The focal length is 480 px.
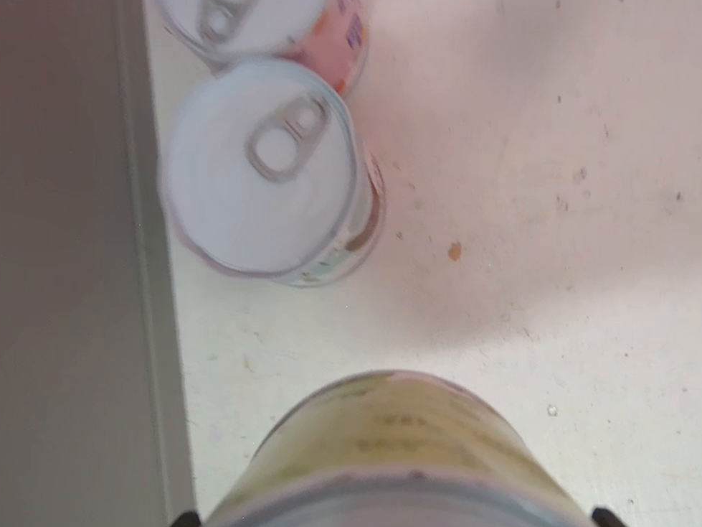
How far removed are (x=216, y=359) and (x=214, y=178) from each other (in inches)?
3.74

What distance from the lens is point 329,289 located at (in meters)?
0.229

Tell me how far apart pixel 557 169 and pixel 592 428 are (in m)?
0.107

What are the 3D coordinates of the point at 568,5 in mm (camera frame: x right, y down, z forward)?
(101, -111, 214)

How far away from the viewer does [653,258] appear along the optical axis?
0.199m

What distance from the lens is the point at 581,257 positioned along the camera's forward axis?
205mm

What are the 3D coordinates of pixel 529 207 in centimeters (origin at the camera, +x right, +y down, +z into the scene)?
(8.1, -2.3, 21.2)

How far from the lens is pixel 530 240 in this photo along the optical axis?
210 mm

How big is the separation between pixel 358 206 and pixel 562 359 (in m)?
0.112

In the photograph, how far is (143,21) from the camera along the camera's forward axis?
0.848 feet

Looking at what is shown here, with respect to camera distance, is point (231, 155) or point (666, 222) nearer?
point (231, 155)

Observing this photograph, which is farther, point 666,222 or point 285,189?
point 666,222

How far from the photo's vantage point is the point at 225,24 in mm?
183

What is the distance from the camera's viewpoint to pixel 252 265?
174mm

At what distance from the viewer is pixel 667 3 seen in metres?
0.205

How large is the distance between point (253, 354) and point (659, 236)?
190 mm

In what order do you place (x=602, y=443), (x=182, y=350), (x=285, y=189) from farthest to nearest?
1. (x=182, y=350)
2. (x=602, y=443)
3. (x=285, y=189)

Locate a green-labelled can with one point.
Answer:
(397, 441)
